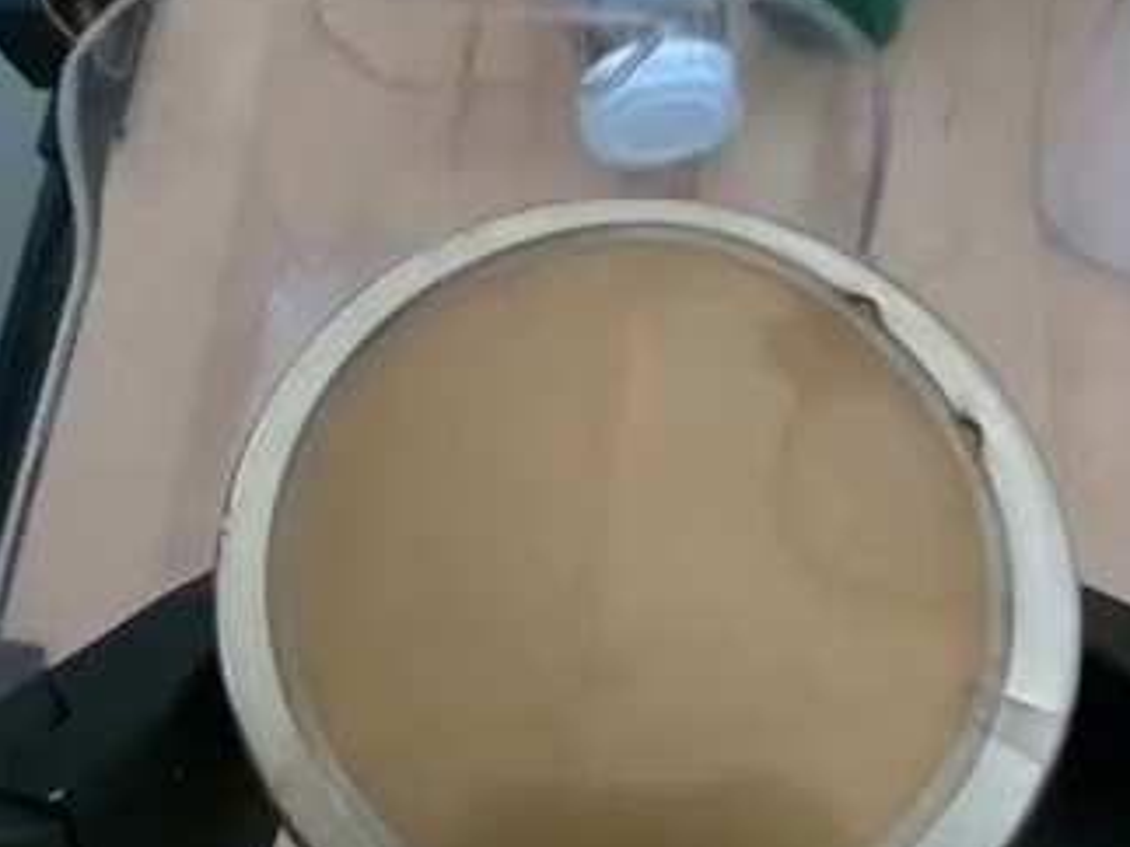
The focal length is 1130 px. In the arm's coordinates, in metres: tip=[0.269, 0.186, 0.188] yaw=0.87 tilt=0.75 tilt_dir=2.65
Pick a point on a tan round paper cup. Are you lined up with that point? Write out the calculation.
Tan round paper cup: at (652, 575)
Spot straight below the gripper: (611, 579)
Error right in the image ≈ 0.005 m
Error up in the image ≈ -0.006 m
Image right, in the arm's axes = (cos(yaw), sin(yaw)) = (cos(0.87), sin(0.87)) = (0.645, 0.764)
Image up, in the arm's axes = (-sin(yaw), cos(yaw)) = (-0.764, 0.645)
Move = error right × image right + error up × image up = 0.005 × (0.645, 0.764) + (-0.006) × (-0.764, 0.645) = (0.008, 0.000) m
Goal = tip + move = (0.269, 0.186) + (0.008, 0.000) = (0.277, 0.186) m
Length of the move = √(0.008² + 0.000²) = 0.008 m
Lined up (within 0.02 m)? 0.008 < 0.02, so yes
